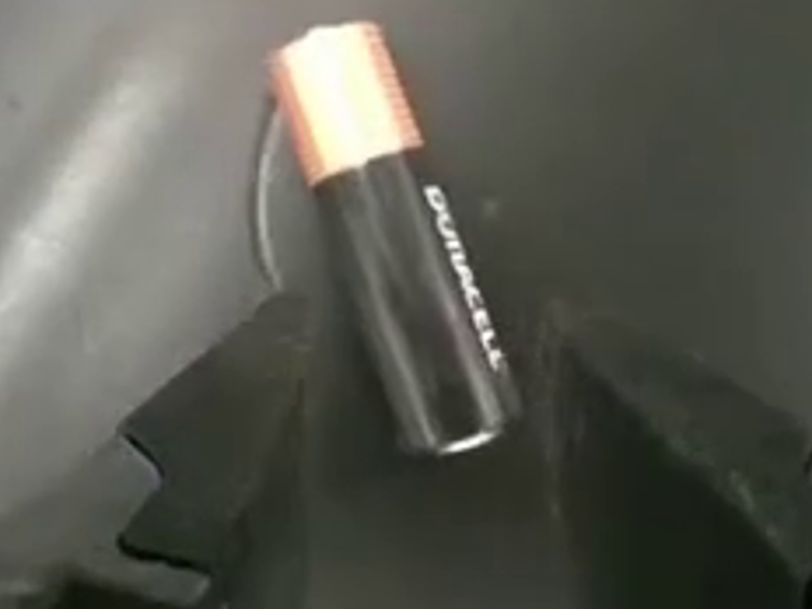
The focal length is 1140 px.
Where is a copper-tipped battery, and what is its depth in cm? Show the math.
Location: (386, 208)
Opposite edges: (316, 28), (474, 447)
Size in the image = sqrt((474 - 316)^2 + (447 - 28)^2) = 448 px
True size: about 5.1 cm
Depth = focal length * true size / size in the image = 1140 * 5.1 / 448 = 13.0 cm
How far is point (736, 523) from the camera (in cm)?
6.4
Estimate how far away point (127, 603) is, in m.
0.047
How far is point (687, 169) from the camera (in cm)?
13.5
